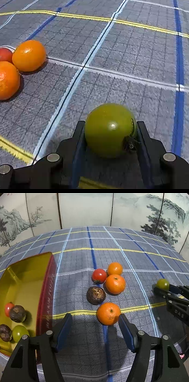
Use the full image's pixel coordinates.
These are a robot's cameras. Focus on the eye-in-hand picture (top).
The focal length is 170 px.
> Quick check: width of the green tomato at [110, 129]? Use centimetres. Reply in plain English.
3.1 cm or so.
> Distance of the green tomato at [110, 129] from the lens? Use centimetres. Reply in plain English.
Roughly 9.2 cm.
